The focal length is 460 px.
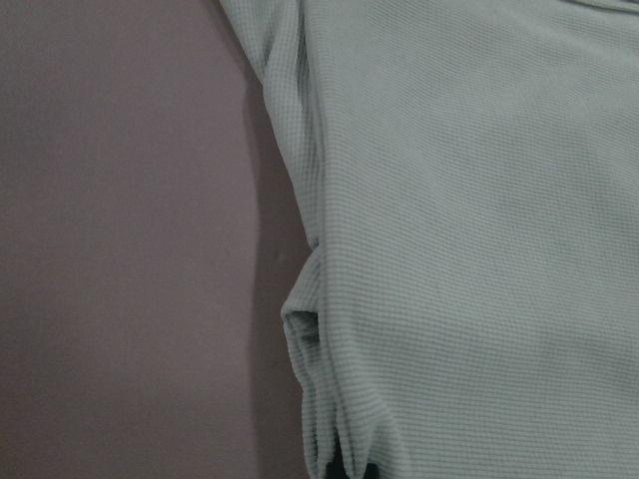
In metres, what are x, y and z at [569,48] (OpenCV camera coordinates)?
(0.136, -0.106, 0.253)

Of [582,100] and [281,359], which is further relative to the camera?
[582,100]

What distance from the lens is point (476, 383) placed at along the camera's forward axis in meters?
0.172

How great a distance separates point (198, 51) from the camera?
19.7 cm

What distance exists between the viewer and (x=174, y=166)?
0.593 ft

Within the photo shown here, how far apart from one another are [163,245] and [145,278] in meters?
0.014

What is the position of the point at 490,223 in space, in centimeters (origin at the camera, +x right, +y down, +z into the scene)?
(7.3, -0.8, 19.9)

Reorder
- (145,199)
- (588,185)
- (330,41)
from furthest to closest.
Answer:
(588,185) > (330,41) > (145,199)

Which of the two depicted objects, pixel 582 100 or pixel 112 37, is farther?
pixel 582 100

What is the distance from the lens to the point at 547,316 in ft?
0.618

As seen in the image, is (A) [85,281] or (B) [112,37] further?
(B) [112,37]

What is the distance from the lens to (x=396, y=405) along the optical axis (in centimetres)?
15.9

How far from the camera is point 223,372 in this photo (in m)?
0.165

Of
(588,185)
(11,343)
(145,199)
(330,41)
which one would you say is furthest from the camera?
(588,185)

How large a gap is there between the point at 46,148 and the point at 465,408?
18.2 centimetres

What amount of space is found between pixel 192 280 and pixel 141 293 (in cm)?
1.8

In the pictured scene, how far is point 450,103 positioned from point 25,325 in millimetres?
194

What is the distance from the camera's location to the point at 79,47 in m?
0.184

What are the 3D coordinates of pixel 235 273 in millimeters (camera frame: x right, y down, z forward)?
(-32, 12, 176)

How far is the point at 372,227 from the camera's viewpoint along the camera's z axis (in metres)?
0.163

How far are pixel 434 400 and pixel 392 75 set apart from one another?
5.47 inches

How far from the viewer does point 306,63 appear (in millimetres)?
198
